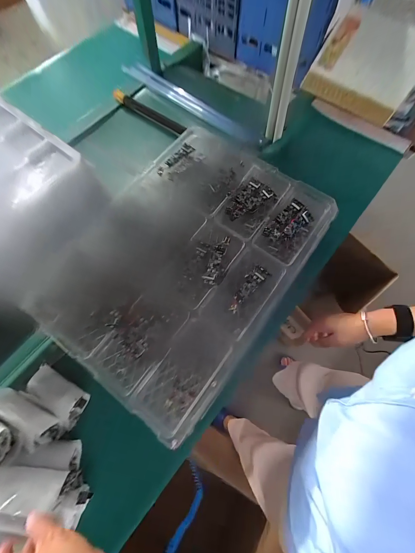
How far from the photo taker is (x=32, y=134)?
536 mm

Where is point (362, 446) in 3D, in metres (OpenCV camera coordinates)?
(0.133, 0.146, 0.203)

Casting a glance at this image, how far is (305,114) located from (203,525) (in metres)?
1.265

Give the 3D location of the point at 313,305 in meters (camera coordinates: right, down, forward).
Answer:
(0.545, 0.151, 1.214)

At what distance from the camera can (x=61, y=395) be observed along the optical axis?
0.407 meters

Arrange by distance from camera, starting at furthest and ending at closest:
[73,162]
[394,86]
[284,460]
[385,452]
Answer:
[394,86] → [284,460] → [73,162] → [385,452]

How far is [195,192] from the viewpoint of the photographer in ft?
1.713

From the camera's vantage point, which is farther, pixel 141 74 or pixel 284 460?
pixel 141 74

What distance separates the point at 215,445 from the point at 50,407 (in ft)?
2.099

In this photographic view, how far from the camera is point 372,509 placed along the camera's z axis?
0.555 ft

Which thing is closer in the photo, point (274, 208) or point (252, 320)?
point (252, 320)

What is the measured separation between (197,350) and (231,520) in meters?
0.708

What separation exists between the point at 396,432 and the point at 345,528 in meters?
0.080

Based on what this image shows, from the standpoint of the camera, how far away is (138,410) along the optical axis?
385 millimetres

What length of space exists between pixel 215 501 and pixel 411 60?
4.533 feet

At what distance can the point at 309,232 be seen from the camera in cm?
50.7

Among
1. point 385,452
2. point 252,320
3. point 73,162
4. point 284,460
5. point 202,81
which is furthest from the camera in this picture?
point 202,81

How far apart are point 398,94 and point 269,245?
1.961 ft

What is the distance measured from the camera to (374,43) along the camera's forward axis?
2.031 feet

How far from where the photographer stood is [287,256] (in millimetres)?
494

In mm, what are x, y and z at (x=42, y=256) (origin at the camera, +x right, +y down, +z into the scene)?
(-387, -47, 556)

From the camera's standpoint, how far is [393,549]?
0.480 feet
